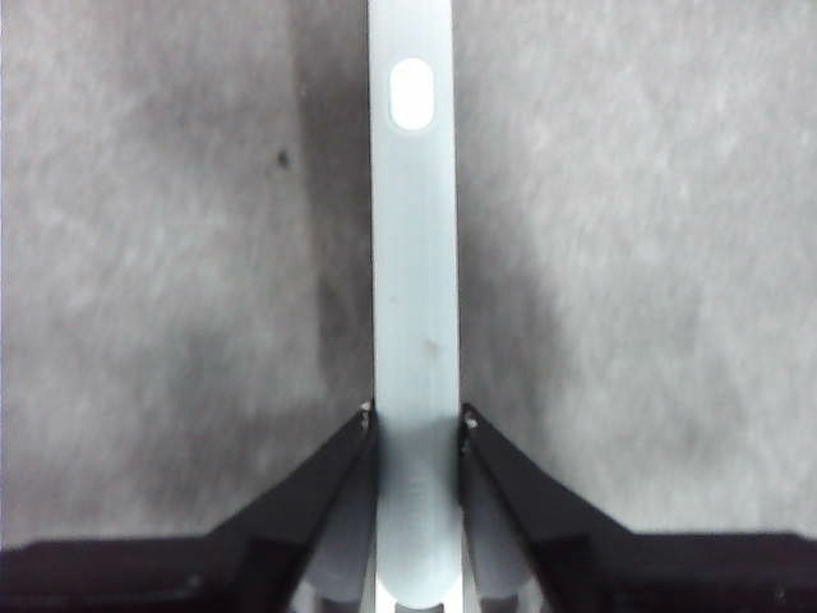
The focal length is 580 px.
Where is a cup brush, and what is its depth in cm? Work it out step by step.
Pixel: (414, 254)
Endpoints: (374, 304), (457, 303)
Size in the image = √((457 − 374)² + (304 − 303)²) = 83 px
Actual size ≈ 1.7 cm
Depth = focal length × actual size / size in the image = 580 × 1.7 / 83 = 11.9 cm
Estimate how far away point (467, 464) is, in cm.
11.2
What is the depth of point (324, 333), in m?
0.137
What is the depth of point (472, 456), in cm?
10.8
